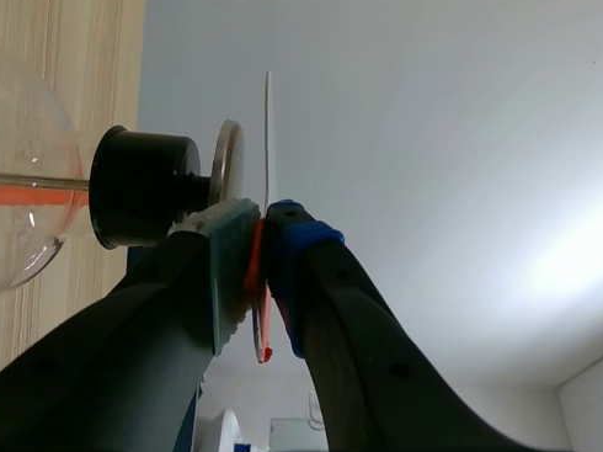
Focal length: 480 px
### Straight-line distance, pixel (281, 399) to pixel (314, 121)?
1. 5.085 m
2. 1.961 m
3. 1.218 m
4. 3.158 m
2

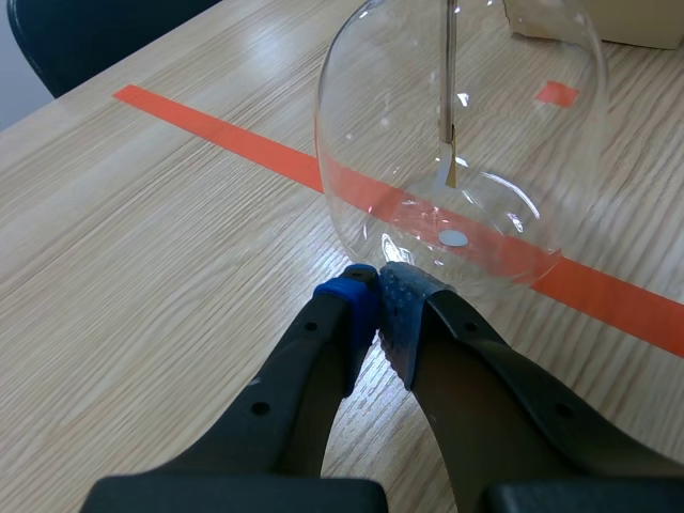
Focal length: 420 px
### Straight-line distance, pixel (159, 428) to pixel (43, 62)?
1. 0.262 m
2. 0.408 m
2

